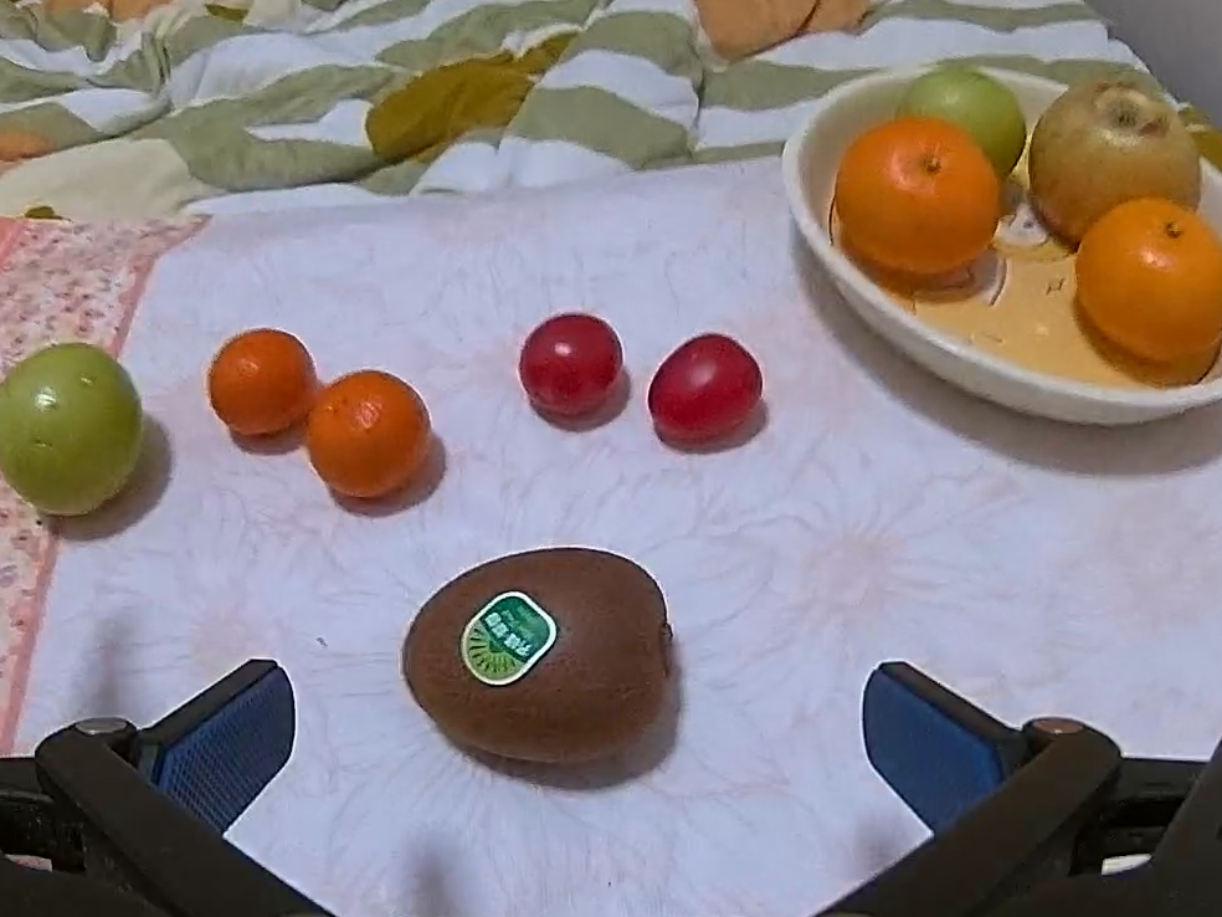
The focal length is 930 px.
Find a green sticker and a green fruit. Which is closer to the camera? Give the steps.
Green sticker: pixel (513, 631), depth ≈ 19.9 cm
Green fruit: pixel (65, 424), depth ≈ 25.2 cm
Comparison: 19.9 < 25.2
Answer: green sticker
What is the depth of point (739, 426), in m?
0.283
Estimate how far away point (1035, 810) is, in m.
0.072
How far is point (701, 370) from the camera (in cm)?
26.8
